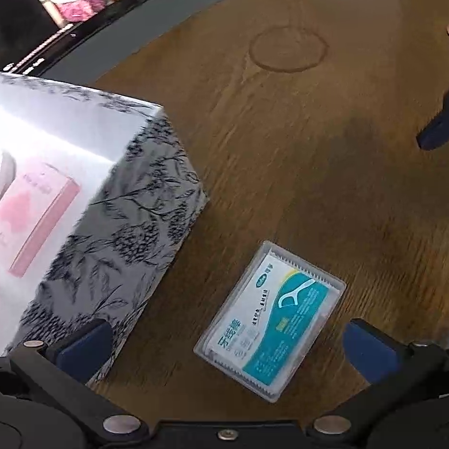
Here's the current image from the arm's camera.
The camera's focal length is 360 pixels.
Query: A crop window starts centred on the image; to bring it closer to the open floral box at (115,237), should it slide left or right?
Result: left
Query: If the camera swivels sideways, in which direction, left or right, is the open floral box at (115,237) lost before it is ever centred?
Result: right
